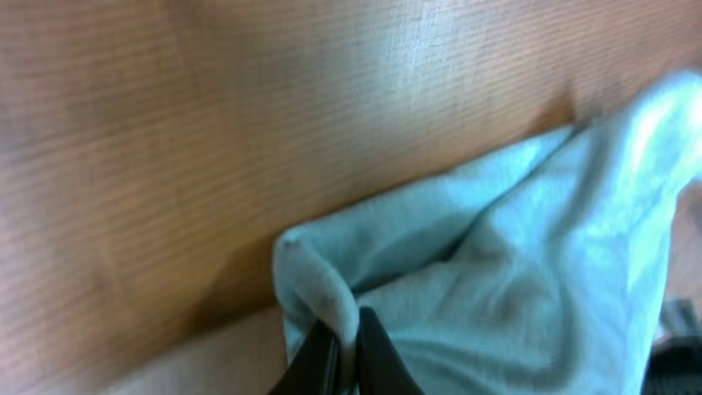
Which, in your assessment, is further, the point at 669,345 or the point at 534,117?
the point at 669,345

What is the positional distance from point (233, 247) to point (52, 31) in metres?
0.058

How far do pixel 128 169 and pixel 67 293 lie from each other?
3.0cm

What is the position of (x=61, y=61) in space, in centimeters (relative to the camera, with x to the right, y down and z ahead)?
(-5.7, -2.7, 6.9)

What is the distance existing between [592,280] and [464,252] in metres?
0.085

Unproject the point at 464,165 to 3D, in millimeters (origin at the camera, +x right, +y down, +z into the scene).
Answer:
(42, -13, 133)

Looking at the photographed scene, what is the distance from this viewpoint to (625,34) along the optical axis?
0.174 m

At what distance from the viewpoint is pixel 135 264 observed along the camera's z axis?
0.083 m

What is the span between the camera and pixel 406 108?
114 mm

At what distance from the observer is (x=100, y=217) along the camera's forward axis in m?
0.077

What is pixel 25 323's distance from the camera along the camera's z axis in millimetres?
74

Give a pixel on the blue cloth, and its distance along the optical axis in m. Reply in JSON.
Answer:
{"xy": [328, 291], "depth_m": 0.088}

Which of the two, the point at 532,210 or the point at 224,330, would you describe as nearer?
the point at 224,330

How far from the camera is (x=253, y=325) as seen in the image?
0.332ft

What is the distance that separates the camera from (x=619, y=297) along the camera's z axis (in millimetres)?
189

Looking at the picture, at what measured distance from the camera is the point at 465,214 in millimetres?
137

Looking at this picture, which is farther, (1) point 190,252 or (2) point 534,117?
(2) point 534,117

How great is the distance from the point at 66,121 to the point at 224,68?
3.4 centimetres
